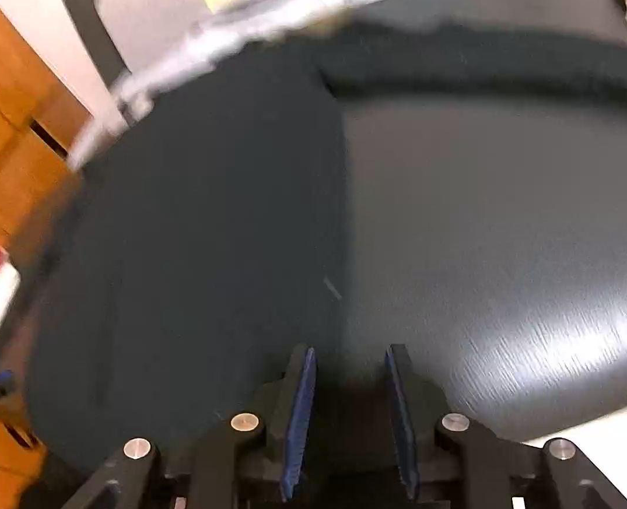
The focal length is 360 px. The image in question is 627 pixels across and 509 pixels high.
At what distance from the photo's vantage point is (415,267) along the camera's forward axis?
0.574 ft

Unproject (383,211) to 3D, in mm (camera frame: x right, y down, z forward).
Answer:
(40, -24, 201)

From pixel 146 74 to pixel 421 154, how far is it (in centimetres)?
98.2

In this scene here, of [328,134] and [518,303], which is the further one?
[328,134]

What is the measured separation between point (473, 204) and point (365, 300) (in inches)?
3.06

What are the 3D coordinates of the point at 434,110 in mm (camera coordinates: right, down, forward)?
(82, -101, 227)

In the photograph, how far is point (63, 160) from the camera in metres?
1.185

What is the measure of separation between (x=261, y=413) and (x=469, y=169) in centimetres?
17.4

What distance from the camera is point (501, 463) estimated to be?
59 mm

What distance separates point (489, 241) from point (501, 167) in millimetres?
52

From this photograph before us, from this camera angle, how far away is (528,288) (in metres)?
0.144

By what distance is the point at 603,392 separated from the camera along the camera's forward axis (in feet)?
0.342

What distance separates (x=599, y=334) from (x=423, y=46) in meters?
0.261

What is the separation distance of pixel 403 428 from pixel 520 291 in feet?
0.330

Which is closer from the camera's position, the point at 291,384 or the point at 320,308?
the point at 291,384

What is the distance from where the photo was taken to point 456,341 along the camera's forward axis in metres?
0.147

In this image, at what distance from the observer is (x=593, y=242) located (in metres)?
0.138

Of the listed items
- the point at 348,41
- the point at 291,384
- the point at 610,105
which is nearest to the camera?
the point at 291,384

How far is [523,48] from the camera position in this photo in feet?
0.712

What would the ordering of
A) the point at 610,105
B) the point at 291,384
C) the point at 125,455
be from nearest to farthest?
1. the point at 125,455
2. the point at 291,384
3. the point at 610,105

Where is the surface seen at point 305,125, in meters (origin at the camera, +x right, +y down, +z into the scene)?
(-0.007, -0.102, 0.272)

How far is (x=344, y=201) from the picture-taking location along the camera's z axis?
216 millimetres

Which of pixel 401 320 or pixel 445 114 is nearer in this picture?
pixel 401 320
